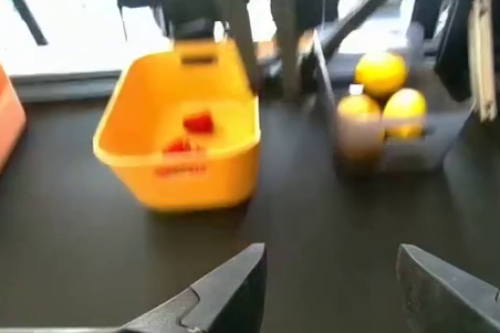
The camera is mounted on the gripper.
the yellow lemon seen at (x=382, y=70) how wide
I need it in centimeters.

roughly 6.3 cm

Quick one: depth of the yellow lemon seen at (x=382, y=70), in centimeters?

roughly 44.1 cm

